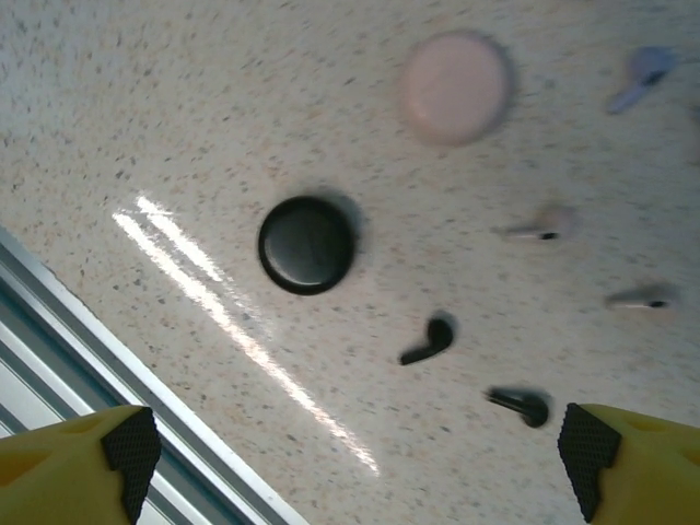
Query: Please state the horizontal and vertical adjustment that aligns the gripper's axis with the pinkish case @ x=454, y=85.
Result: 4.4 cm right, 6.0 cm up
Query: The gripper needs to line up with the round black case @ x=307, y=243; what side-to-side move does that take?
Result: 2.3 cm left
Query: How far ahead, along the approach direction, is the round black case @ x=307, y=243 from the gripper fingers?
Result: 12.3 cm
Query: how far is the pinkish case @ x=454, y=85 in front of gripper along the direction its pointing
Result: 13.9 cm
